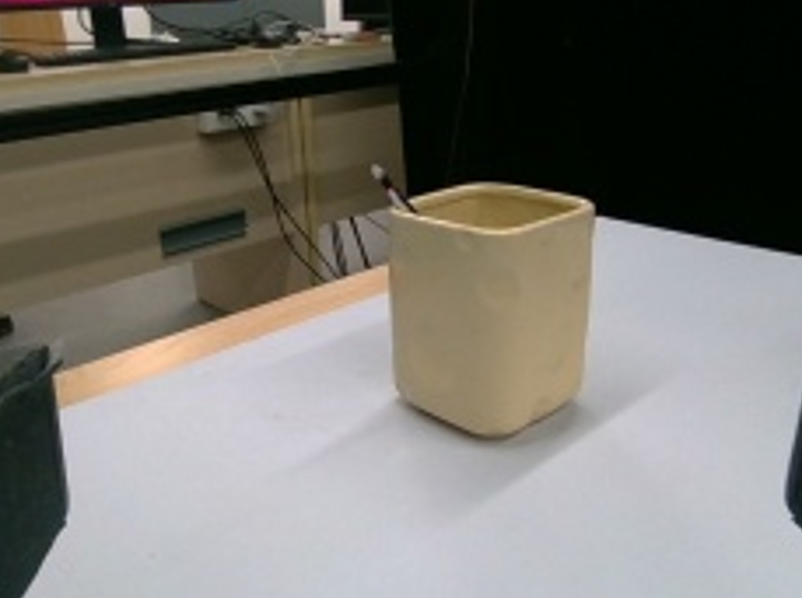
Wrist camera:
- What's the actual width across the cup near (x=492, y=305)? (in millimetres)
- 97 millimetres
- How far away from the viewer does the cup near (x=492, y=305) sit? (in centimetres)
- 34.2 centimetres
